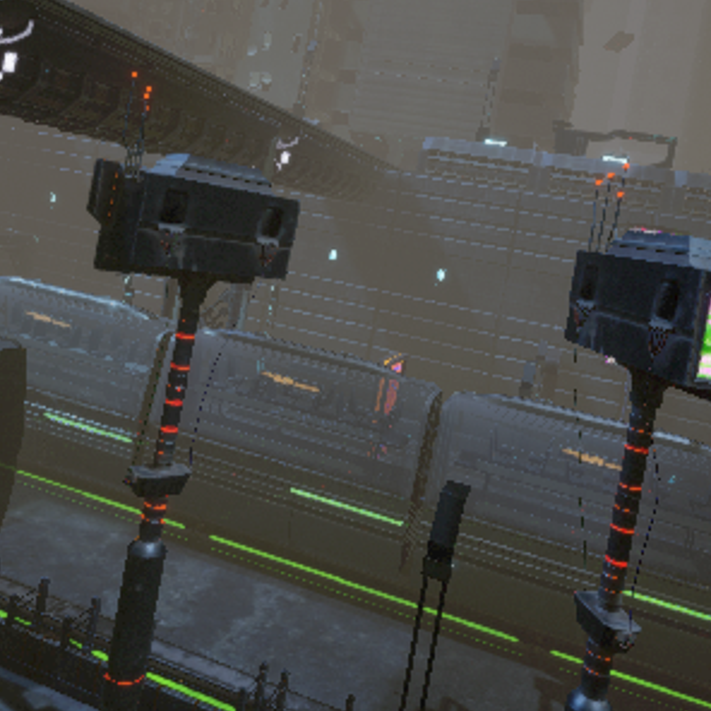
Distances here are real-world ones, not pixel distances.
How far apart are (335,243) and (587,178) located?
42.0 ft

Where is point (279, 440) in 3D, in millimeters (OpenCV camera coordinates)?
(-2350, 2369, 24300)

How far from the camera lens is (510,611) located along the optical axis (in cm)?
2092

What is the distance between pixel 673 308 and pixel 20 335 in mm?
23256

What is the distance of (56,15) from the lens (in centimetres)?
1422

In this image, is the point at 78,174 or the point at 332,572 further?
the point at 78,174

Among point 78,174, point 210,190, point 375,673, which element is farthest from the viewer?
point 78,174

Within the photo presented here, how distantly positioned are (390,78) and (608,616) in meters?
43.8

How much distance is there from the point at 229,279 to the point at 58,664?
781 cm

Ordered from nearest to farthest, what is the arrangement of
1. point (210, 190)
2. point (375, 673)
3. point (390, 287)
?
point (210, 190), point (375, 673), point (390, 287)

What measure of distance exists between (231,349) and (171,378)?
15631mm

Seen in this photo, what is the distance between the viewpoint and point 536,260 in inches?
1428

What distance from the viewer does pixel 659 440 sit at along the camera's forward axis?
66.1 feet

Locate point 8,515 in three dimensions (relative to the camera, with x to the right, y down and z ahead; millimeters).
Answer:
(-10148, 4406, 23371)

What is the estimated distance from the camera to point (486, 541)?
2067cm

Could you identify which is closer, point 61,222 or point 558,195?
point 558,195

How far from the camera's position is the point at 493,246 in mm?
36838

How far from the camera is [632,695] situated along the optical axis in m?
20.8

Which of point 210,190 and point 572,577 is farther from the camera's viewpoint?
point 572,577

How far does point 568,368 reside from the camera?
36.6 m

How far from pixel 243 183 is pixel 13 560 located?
47.8 feet

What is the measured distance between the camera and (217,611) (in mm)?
20654

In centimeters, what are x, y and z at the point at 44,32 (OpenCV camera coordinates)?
(-593, -616, 1361)
